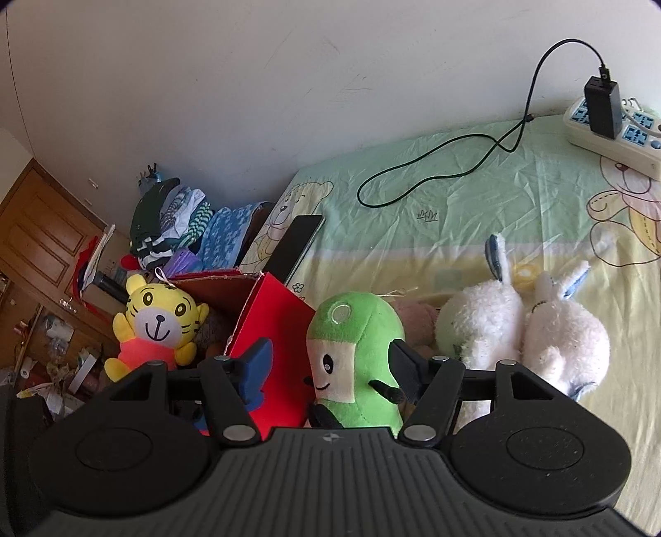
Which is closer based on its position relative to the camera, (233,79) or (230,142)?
(233,79)

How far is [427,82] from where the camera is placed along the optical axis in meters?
0.41

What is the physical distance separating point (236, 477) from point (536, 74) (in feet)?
1.70

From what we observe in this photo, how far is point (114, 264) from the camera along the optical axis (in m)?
1.15

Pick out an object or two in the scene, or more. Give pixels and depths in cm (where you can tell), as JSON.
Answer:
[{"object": "power strip", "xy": [625, 151]}, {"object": "yellow tiger plush", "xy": [159, 326], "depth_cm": 38.7}, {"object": "green plush", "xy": [355, 364], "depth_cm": 19.9}, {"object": "dark phone", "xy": [296, 248], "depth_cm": 50.8}, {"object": "black cable", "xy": [434, 169]}, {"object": "bear-print cloth", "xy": [475, 231], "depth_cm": 33.1}]

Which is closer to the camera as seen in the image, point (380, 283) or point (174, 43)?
point (380, 283)

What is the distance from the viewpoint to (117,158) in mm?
1024

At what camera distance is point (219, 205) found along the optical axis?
1.04 metres

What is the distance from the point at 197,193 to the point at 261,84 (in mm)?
452

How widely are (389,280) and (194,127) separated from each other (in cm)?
68.7

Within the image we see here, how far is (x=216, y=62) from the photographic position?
0.50 m

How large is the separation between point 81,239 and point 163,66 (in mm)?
2260

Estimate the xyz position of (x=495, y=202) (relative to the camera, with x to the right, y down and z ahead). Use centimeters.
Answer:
(19.9, -8.0, 33.4)

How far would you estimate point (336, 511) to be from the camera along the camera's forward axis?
0.124 feet

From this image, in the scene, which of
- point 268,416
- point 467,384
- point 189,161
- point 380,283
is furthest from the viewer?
point 189,161

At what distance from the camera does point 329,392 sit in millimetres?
209

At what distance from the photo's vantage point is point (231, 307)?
1.409 ft

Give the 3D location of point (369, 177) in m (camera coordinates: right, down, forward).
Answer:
(0.065, -0.158, 0.521)
